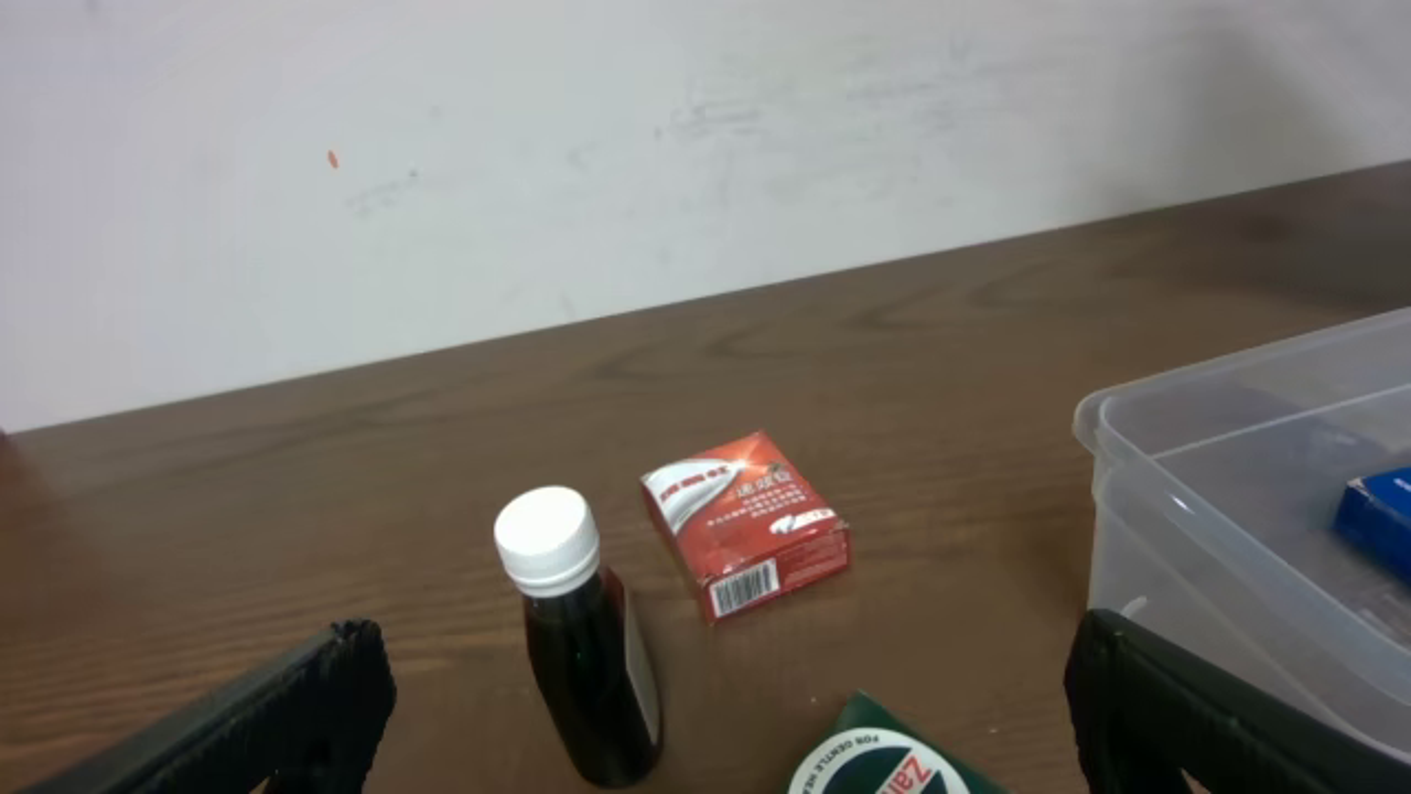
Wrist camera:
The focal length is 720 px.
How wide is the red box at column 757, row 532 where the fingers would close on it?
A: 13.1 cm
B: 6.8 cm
B
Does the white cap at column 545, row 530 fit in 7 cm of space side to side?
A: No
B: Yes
B
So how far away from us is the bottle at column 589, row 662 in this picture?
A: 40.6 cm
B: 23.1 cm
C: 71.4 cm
B
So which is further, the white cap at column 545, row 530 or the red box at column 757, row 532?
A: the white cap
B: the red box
B
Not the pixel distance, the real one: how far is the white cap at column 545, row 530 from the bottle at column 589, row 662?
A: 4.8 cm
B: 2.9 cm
A
